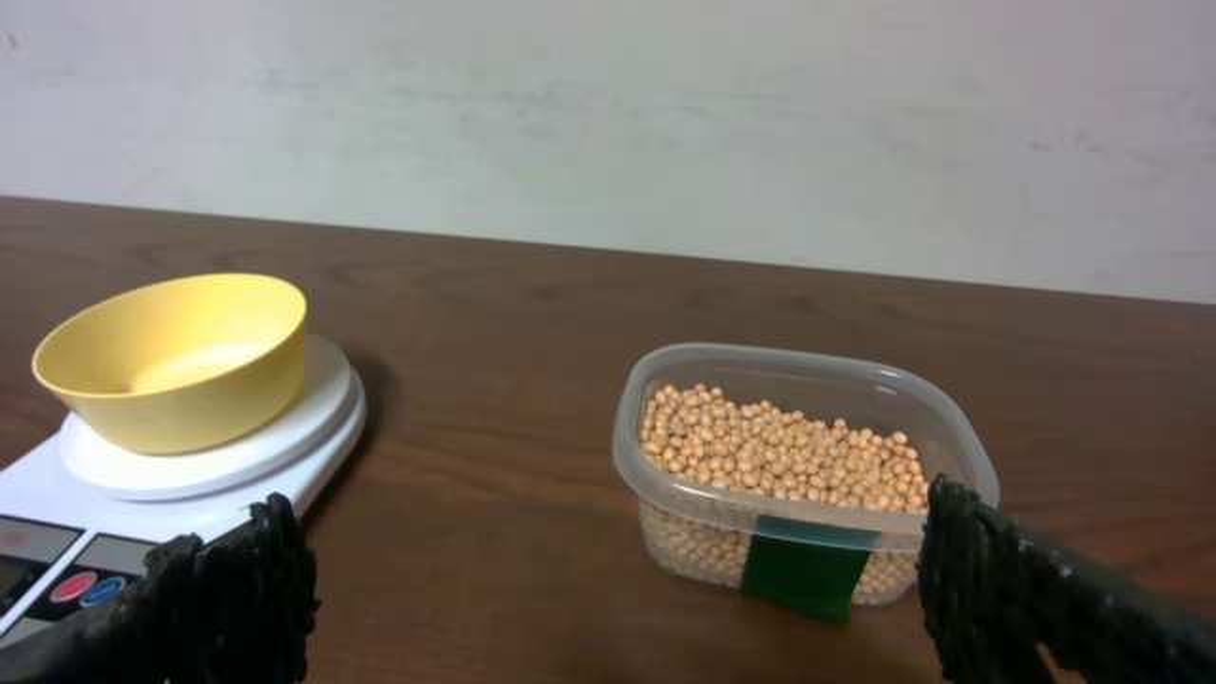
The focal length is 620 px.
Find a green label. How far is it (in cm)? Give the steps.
Position in the image: (800, 572)
Endpoints: (752, 548), (857, 578)
Apparent size = sqrt((857 - 752)**2 + (578 - 548)**2) = 109 px
Physical size ~ 4.6 cm
Distance from the camera = focal length * physical size / apparent size = 620 * 4.6 / 109 = 26.2 cm
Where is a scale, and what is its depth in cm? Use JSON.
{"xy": [99, 502], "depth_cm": 29.2}
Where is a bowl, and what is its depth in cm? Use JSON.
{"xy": [171, 363], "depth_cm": 34.5}
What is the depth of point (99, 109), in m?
0.62
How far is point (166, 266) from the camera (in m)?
0.57
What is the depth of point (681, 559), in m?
0.28
